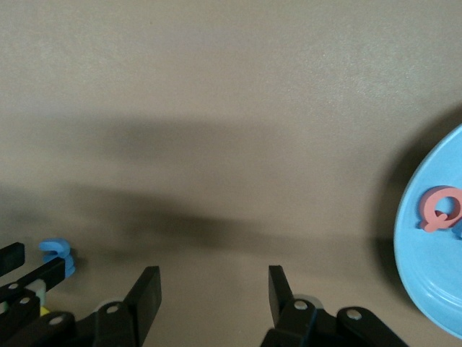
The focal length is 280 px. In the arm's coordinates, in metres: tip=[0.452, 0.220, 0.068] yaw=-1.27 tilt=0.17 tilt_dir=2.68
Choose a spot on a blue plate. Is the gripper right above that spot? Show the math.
Blue plate: pixel (429, 256)
Where the gripper would land: (229, 225)
Gap right in the image ≈ 0.159 m
Gap up in the image ≈ -0.020 m
Image right, in the arm's axes = (cos(yaw), sin(yaw)) = (cos(-1.27), sin(-1.27)) = (0.296, -0.955)
Image up, in the arm's axes = (-sin(yaw), cos(yaw)) = (0.955, 0.296)
Move = gap right × image right + gap up × image up = 0.159 × (0.296, -0.955) + (-0.020) × (0.955, 0.296) = (0.028, -0.158) m
New position = tip + move = (0.452, 0.220) + (0.028, -0.158) = (0.480, 0.062) m
Length of the move = √(0.028² + (-0.158)²) = 0.160 m
Lined up (within 0.02 m)? 0.160 ≥ 0.02, so no
